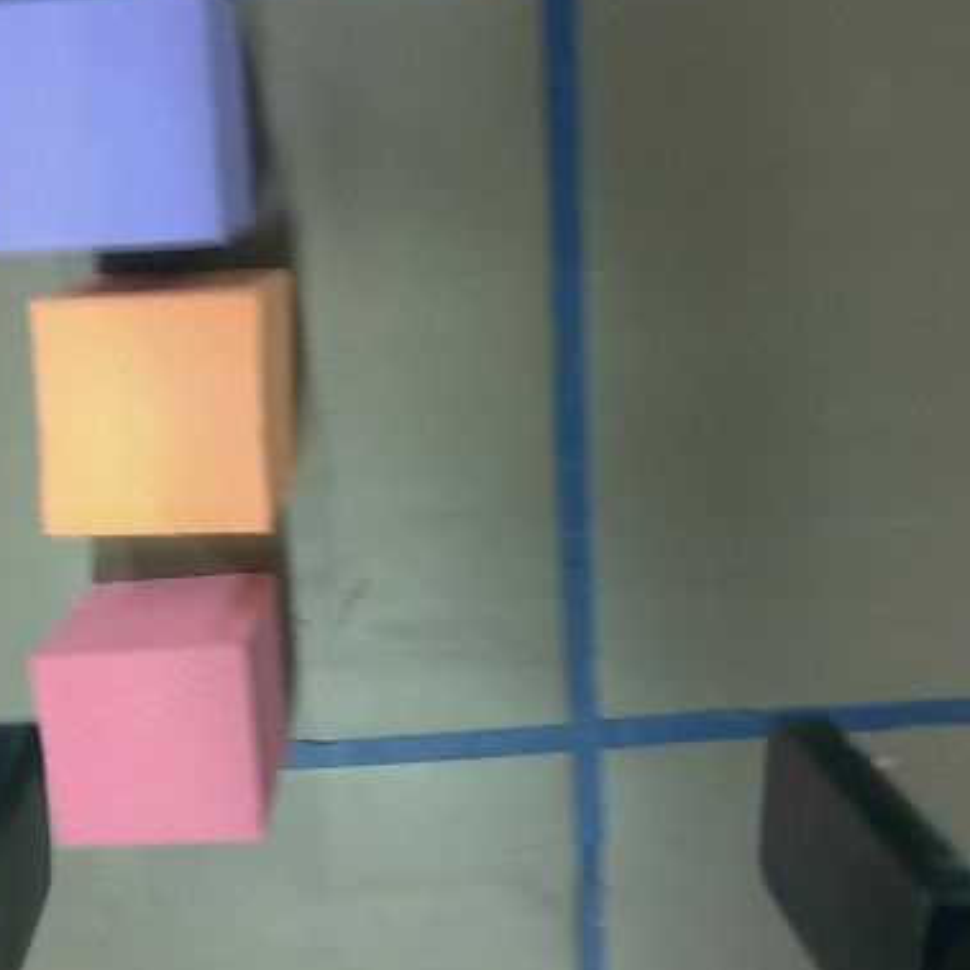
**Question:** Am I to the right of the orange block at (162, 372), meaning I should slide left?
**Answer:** yes

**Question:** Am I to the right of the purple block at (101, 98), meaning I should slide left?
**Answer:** yes

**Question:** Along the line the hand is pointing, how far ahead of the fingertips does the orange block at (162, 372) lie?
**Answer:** 161 mm

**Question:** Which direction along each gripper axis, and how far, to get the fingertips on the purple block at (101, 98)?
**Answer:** left by 68 mm, up by 95 mm, forward by 155 mm

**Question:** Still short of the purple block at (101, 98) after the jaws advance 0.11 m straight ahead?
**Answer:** yes

